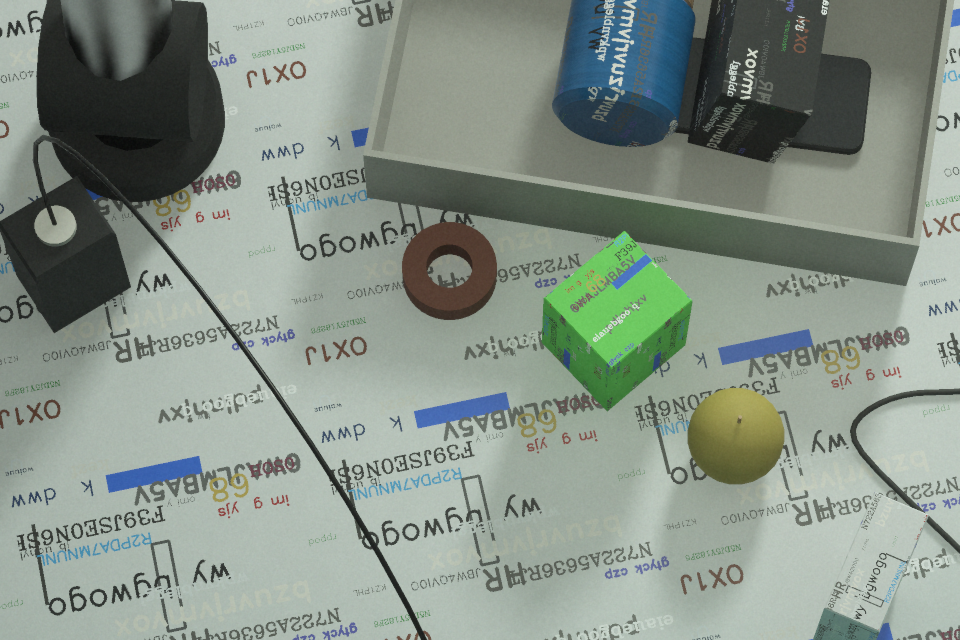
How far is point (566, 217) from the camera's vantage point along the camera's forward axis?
7.400ft

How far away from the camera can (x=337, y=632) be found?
7.143 feet

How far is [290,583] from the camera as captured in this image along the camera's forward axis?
2189 mm

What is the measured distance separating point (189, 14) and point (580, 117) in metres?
0.280

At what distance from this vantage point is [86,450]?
2.222m

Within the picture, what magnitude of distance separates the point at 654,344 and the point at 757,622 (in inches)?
7.78

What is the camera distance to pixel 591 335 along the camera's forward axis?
7.078 ft

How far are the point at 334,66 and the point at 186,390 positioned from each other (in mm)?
263

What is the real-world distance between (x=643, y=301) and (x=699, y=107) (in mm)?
176

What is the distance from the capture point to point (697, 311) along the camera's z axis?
2256 mm

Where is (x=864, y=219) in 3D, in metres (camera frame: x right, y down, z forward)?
(0.268, -0.070, 2.277)

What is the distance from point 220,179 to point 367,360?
171 mm

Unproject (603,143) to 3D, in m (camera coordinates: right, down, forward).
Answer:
(0.086, -0.124, 2.288)

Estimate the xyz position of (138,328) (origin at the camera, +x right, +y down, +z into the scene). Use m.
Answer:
(-0.235, 0.006, 2.253)

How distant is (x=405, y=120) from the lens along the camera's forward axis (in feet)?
7.560

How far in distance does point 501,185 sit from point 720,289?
17.2cm

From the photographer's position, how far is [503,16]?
233.2 cm

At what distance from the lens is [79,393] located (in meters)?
2.237
